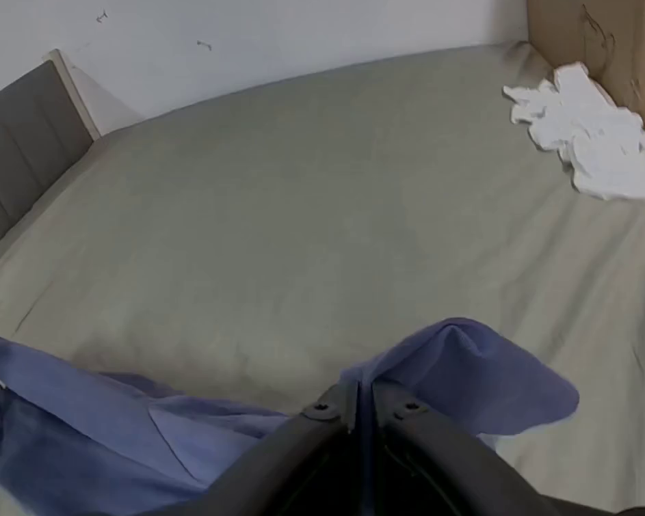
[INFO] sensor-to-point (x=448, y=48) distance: 0.91 metres
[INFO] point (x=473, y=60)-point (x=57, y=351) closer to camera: Point (x=57, y=351)
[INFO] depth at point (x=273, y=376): 0.36 metres
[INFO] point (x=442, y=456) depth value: 0.07 metres
